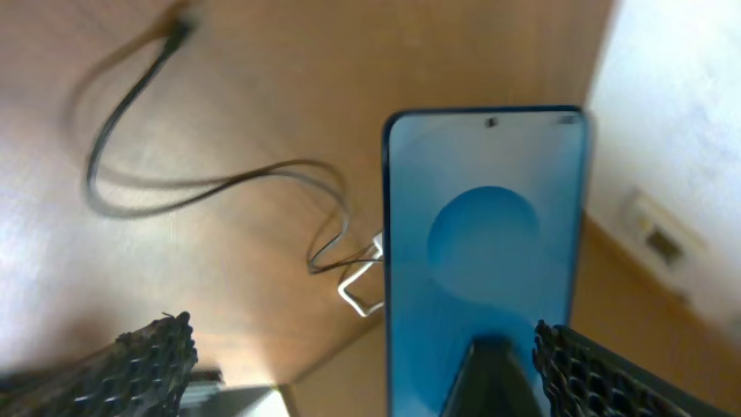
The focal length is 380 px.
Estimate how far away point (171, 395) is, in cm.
8.7
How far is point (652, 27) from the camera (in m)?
0.41
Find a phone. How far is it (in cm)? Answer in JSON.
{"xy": [484, 166], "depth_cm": 13.0}
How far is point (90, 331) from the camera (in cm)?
37.0
